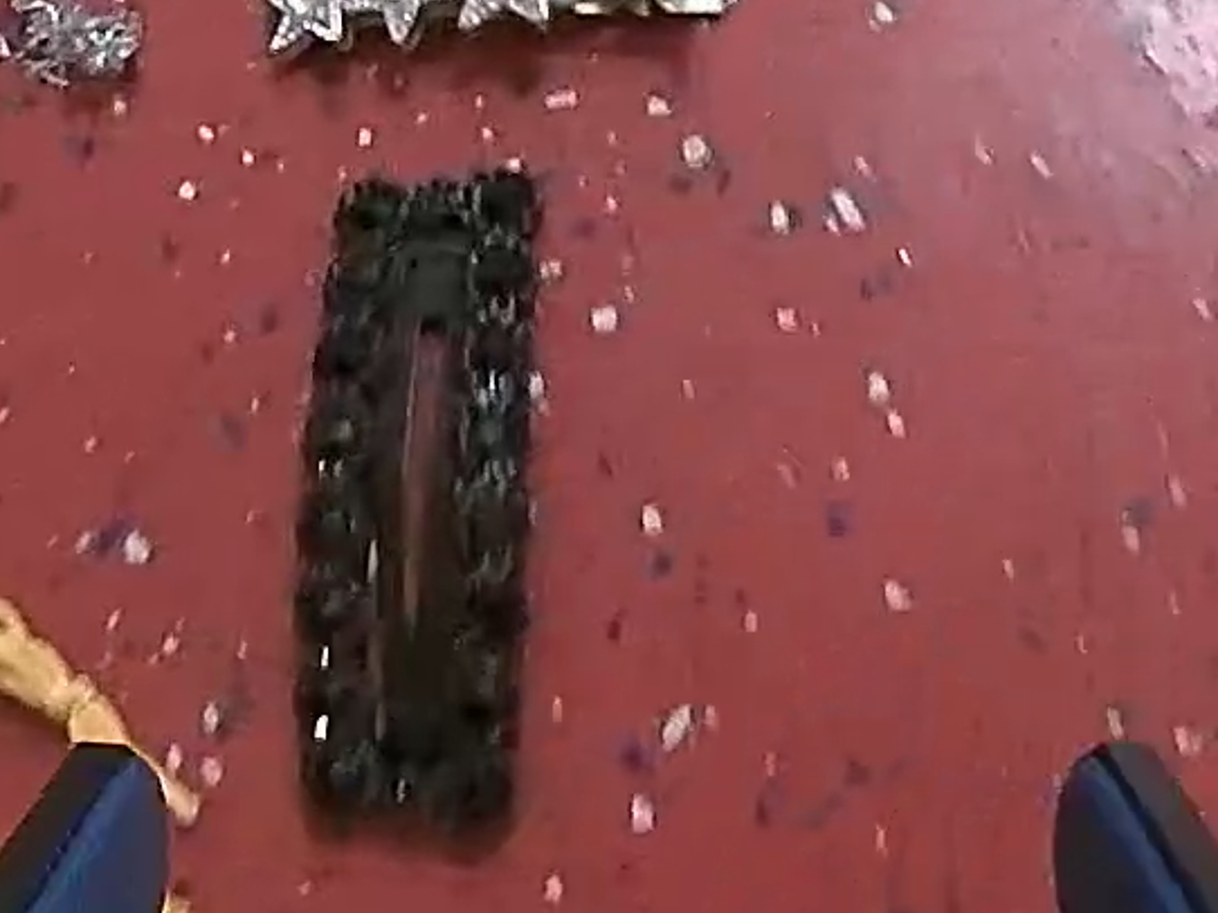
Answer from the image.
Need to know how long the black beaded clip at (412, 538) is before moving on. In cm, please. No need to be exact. 8 centimetres or so.
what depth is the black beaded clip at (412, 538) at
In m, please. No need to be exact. Its depth is about 0.17 metres.
